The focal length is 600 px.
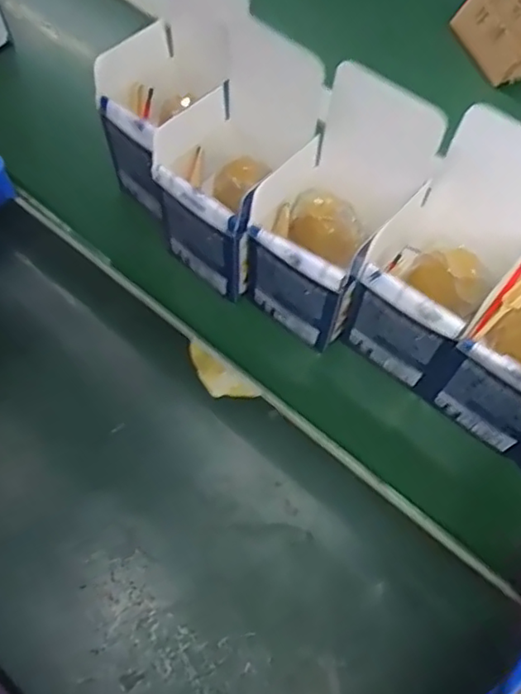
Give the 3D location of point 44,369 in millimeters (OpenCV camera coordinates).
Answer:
(-183, 19, 508)

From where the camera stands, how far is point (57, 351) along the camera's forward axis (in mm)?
511

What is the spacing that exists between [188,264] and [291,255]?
0.122 metres

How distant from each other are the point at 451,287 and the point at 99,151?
1.332 ft

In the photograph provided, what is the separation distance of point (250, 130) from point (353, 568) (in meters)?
0.346

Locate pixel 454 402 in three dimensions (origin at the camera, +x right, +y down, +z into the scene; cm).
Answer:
(14.4, 4.2, 44.5)

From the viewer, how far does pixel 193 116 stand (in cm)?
43.6

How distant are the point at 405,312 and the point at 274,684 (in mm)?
257

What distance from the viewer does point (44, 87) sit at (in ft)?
2.018

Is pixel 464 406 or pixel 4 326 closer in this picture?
pixel 464 406

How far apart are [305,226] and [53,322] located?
233 mm

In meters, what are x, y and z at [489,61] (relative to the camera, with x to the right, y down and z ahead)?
(0.240, -0.300, 0.631)

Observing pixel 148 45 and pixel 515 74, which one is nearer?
pixel 148 45

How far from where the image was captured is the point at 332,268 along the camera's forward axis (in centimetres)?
41.0

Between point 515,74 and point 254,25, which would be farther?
point 515,74

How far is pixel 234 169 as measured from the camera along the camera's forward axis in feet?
1.478

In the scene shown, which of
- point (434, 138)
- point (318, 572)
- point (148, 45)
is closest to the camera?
point (434, 138)

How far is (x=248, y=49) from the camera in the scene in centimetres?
43.1

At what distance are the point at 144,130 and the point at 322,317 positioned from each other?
7.77 inches

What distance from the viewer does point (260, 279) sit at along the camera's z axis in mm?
466

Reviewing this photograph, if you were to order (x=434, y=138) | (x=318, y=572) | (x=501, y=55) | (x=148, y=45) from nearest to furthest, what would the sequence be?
(x=434, y=138)
(x=318, y=572)
(x=148, y=45)
(x=501, y=55)

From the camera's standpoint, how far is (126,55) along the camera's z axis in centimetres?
46.8

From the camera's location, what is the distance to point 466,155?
383 mm
